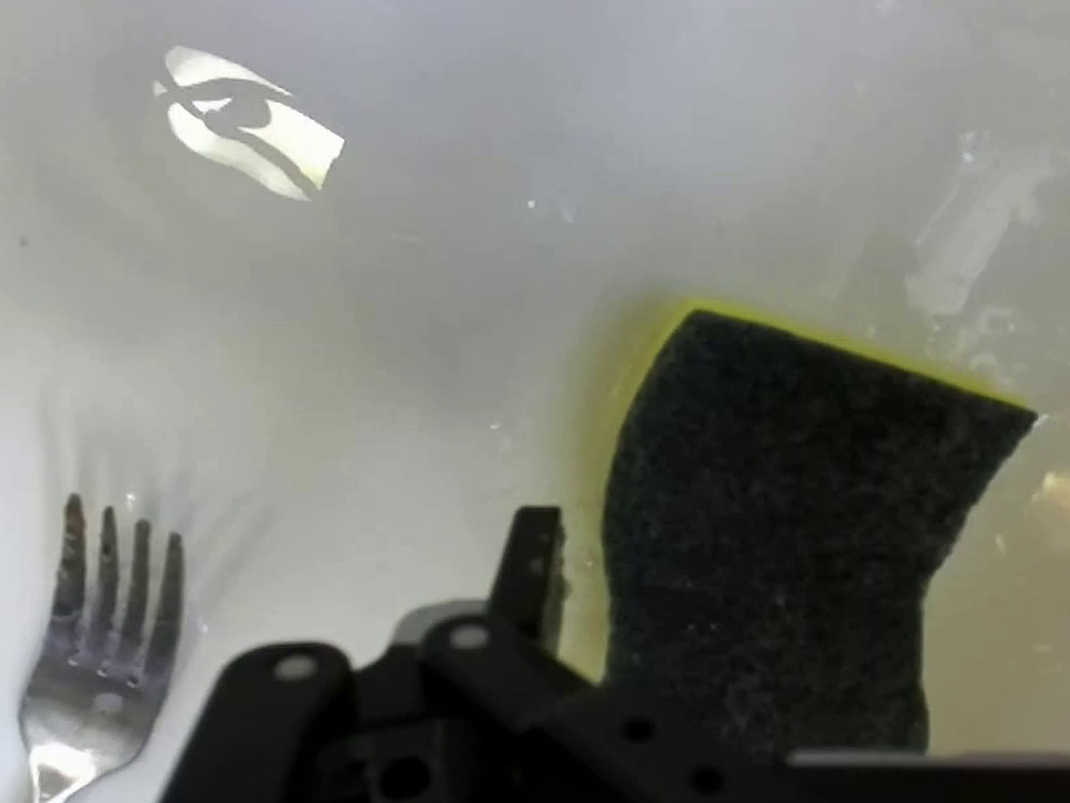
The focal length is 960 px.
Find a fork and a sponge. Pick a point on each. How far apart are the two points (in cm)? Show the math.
Fork: at (93, 697), depth: about 20.4 cm
Sponge: at (806, 460), depth: about 20.0 cm
Offset in the image plane: about 15.8 cm
Depth offset = 20.4 - 20.0 = 0.4 cm
Distance = sqrt(offset in the image plane^2 + depth offset^2) = sqrt(15.8^2 + 0.4^2) = 15.8 cm
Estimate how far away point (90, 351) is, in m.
0.191
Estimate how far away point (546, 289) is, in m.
0.193
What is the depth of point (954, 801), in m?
0.091
